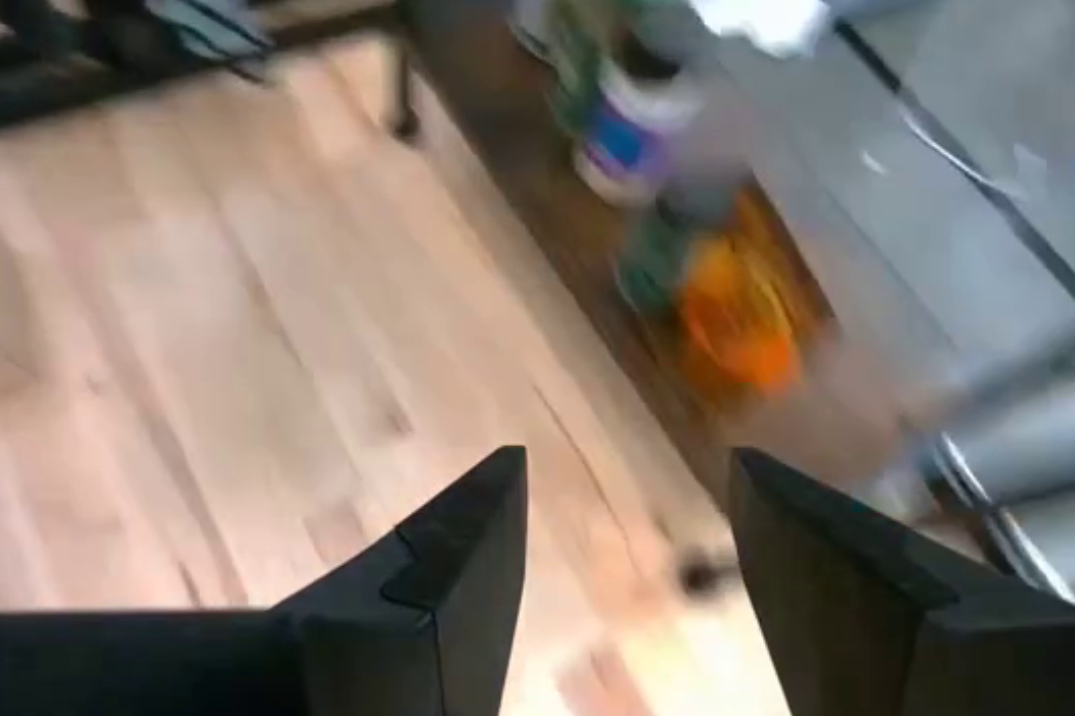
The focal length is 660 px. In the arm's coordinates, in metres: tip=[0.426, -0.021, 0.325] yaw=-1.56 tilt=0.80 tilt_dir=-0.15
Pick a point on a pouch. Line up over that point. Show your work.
Pouch: at (742, 316)
Going straight down, the gripper lands at: (495, 607)
Gap right in the image ≈ 0.104 m
Gap up in the image ≈ 0.126 m
Image right, in the arm's axes = (cos(yaw), sin(yaw)) = (cos(-1.56), sin(-1.56)) = (0.011, -1.000)
Image up, in the arm's axes = (-sin(yaw), cos(yaw)) = (1.000, 0.011)
Move = gap right × image right + gap up × image up = 0.104 × (0.011, -1.000) + 0.126 × (1.000, 0.011) = (0.127, -0.103) m
Goal = tip + move = (0.426, -0.021) + (0.127, -0.103) = (0.553, -0.124) m
Length of the move = √(0.127² + (-0.103)²) = 0.164 m
Lined up before moving (within 0.02 m)? 0.164 ≥ 0.02, so no
